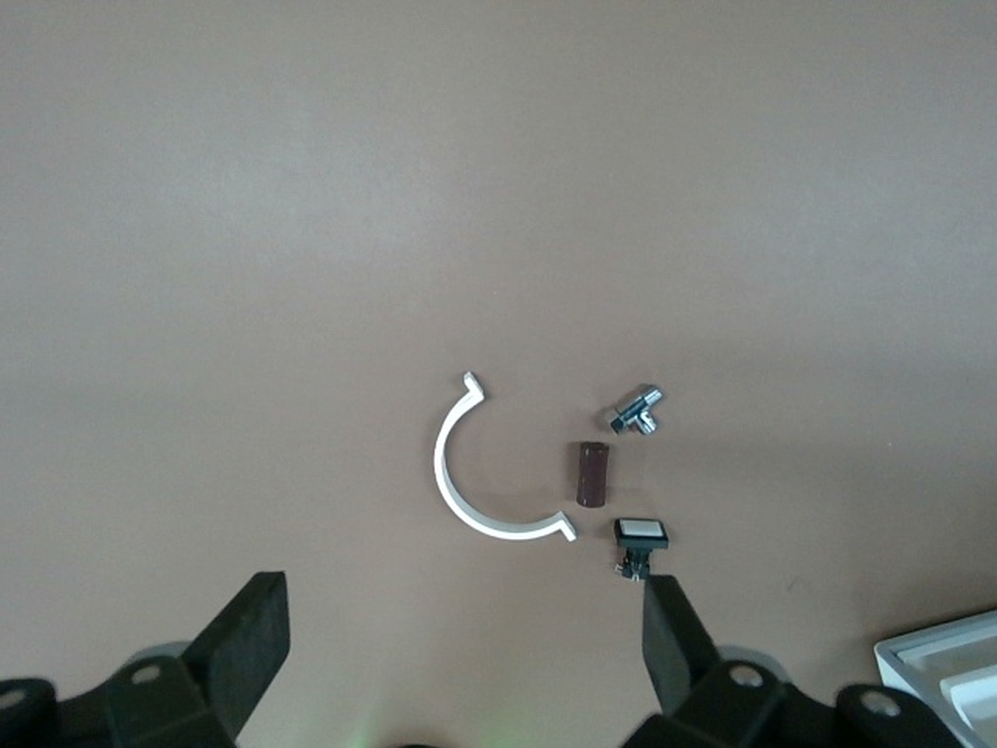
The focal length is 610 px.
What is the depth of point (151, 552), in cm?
65.2
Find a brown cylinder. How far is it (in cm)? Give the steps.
Position in the image: (594, 452)
Opposite edges: (590, 507), (594, 443)
Span in the image = √((594 - 590)² + (507 - 443)²) = 64 px
Real span ≈ 6.4 cm
Distance from the camera = focal length · real span / span in the image = 610 · 6.4 / 64 = 61.0 cm
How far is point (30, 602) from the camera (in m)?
0.667
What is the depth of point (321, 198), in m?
0.575
